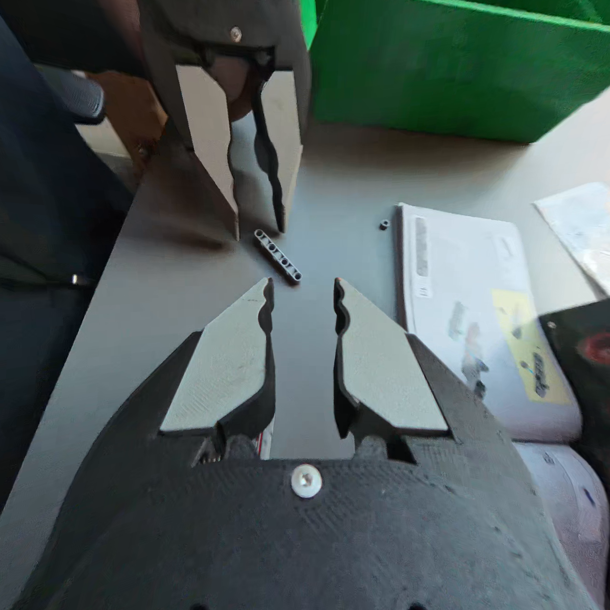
| 3D dist the green box at pixel (462, 66) to the surface at (179, 285) | 29.4cm |
| estimated depth of the green box at pixel (462, 66) | 21.4cm |
| the surface at (555, 394) ↔ the surface at (263, 418) distance | 23.2cm |
